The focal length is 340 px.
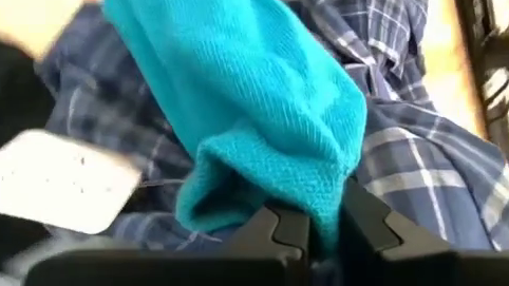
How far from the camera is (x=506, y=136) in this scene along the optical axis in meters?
0.60

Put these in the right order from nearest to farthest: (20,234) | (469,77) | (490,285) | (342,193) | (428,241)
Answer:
(490,285)
(428,241)
(342,193)
(20,234)
(469,77)

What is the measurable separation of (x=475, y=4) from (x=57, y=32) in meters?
0.54

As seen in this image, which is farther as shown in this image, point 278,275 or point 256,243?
point 256,243

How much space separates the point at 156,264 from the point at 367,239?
1.64 inches

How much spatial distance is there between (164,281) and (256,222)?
0.112ft

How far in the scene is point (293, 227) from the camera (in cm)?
6.6

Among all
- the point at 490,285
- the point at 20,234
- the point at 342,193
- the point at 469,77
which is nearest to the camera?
the point at 490,285

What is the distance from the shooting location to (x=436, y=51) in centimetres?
47.2

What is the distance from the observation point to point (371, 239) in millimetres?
63

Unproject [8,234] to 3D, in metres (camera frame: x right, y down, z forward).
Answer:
(-0.147, 0.055, 0.219)

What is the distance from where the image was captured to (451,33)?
0.49m

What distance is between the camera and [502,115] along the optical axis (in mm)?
577

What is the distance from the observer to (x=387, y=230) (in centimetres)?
6.4

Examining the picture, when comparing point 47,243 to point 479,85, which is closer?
point 47,243

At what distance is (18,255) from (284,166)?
0.21 metres

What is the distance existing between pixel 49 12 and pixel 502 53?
571 millimetres

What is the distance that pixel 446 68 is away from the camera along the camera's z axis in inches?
19.33

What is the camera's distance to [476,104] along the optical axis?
0.55 m

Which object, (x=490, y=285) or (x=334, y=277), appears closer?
(x=490, y=285)

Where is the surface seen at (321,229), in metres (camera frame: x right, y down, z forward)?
(0.016, 0.020, 0.079)

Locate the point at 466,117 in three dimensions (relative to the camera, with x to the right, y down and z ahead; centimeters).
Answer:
(35.2, -4.2, 54.0)
